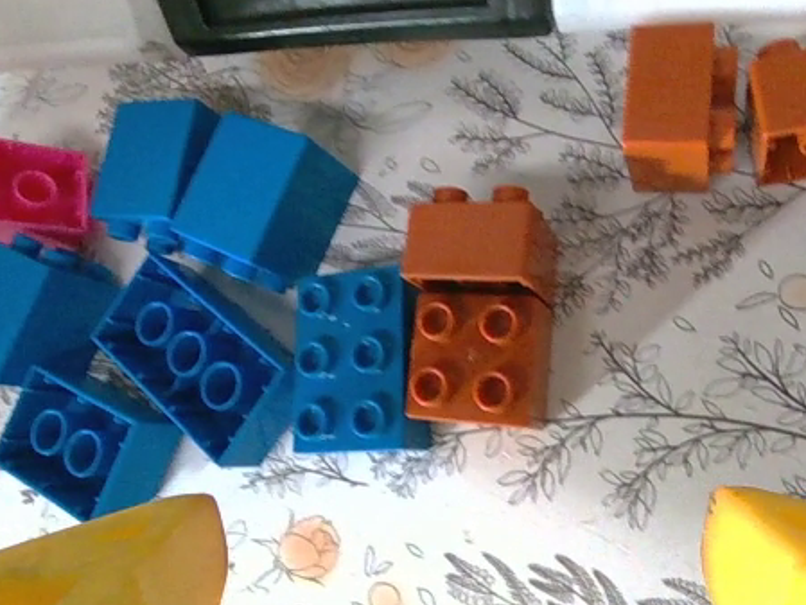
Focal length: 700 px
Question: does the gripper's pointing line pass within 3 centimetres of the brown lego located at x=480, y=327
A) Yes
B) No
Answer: A

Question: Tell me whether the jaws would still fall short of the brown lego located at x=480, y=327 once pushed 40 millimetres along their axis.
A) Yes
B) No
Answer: A

